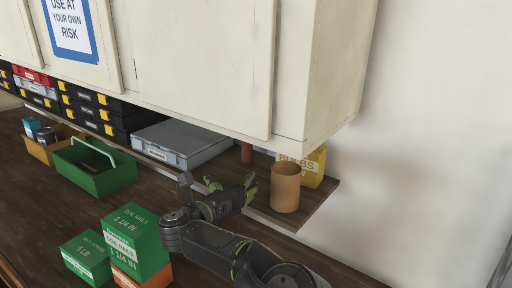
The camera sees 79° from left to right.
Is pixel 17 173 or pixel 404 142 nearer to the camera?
pixel 404 142

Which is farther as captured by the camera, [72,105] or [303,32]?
[72,105]

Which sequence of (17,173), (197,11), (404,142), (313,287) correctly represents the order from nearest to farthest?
(313,287) → (197,11) → (404,142) → (17,173)

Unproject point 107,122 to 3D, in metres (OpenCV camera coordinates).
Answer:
(-0.541, -0.078, 1.137)

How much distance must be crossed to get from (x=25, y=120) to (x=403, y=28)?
1.75 m

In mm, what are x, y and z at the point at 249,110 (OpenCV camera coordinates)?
(-13, -65, 601)

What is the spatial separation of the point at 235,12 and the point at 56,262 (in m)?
0.99

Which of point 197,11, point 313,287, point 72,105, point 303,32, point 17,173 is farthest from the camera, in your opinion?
point 17,173

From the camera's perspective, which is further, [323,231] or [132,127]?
[132,127]

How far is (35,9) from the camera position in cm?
102.6

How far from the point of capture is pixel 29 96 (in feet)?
4.94

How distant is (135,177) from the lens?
1.45 meters

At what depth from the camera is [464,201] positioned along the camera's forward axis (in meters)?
0.75

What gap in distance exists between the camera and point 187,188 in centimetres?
61.2

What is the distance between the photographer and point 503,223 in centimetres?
71.5

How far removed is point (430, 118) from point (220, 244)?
562mm

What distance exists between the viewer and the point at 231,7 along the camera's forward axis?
54.4 cm

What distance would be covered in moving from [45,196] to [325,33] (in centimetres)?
136.3

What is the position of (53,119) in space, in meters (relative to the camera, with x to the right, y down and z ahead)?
(-1.369, -0.166, 2.109)

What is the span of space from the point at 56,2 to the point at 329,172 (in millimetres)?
931

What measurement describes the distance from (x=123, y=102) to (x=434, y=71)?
92.0cm

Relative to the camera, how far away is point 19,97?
1.57m

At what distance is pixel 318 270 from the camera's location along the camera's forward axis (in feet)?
3.31
